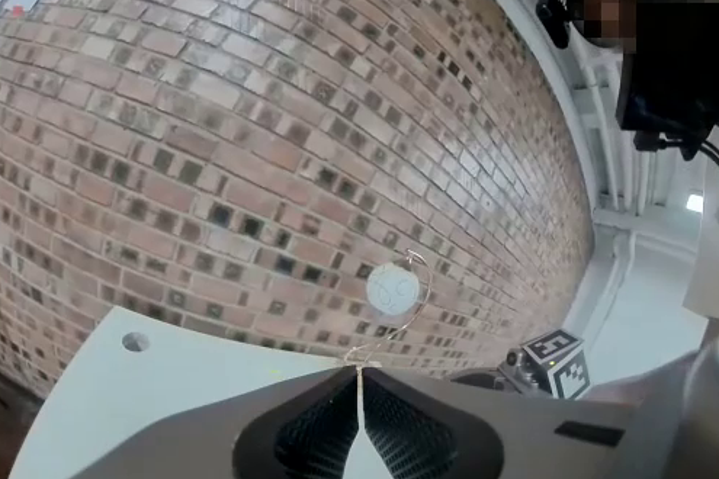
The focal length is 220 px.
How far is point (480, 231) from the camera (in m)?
0.81
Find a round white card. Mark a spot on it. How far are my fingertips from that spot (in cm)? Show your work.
Where the fingertips would meet: at (372, 355), depth ≈ 11.0 cm
Round white card: at (391, 286), depth ≈ 51.7 cm
Forward = object depth - fingertip depth = 51.7 - 11.0 = 40.7 cm
Right of the fingertips ≈ 7.3 cm
Down from the fingertips ≈ 2.3 cm
Distance = sqrt(forward^2 + right^2 + down^2) = sqrt(40.7^2 + 7.3^2 + 2.3^2) = 41.4 cm
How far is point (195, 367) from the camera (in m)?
0.36
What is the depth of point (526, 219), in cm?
95.7
